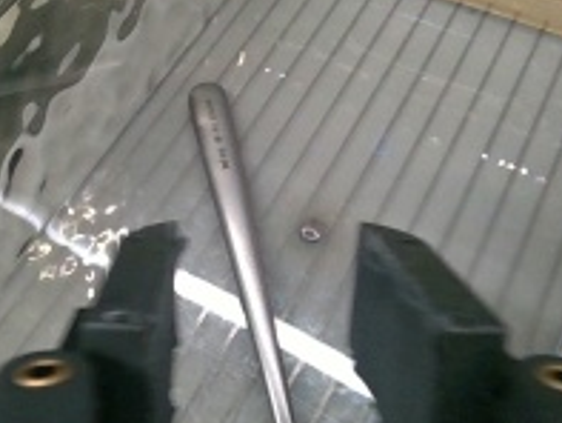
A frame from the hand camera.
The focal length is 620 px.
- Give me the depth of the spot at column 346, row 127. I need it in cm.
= 21.2
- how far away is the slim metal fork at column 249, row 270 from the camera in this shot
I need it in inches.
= 7.2
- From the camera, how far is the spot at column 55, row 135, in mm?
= 185
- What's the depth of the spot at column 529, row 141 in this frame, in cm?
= 21.0
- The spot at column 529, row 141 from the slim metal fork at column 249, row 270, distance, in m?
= 0.100
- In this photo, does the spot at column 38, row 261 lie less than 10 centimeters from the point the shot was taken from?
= No.
